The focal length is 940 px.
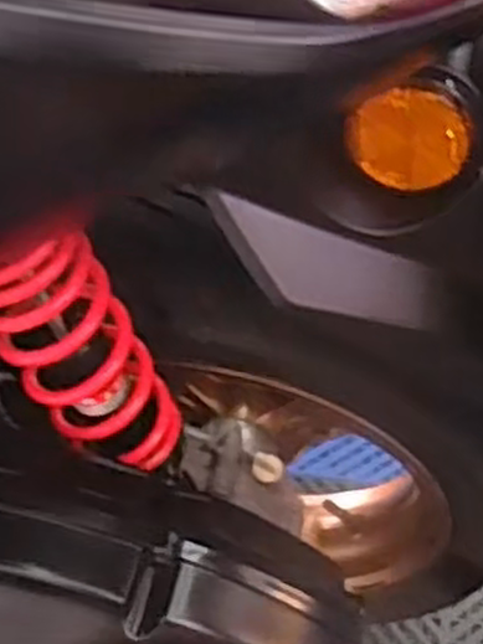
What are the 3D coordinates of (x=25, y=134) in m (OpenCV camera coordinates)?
(-0.076, -0.065, 0.356)

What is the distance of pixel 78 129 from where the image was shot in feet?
1.199

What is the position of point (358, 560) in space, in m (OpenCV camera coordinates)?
(0.102, 0.209, 0.802)

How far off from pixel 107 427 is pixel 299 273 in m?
0.148

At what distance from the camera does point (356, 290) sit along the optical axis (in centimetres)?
42.0

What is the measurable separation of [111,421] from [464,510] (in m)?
0.279

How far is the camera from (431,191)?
0.410 meters

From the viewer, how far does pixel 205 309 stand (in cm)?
53.4

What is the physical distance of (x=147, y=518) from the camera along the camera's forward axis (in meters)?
0.472

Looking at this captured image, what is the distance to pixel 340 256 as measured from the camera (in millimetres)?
416

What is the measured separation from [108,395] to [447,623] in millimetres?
581

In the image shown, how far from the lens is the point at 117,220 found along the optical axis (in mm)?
515

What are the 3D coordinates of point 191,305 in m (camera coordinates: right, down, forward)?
(-0.027, -0.008, 0.535)

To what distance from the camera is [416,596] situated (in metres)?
0.772

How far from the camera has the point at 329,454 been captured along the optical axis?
1070mm
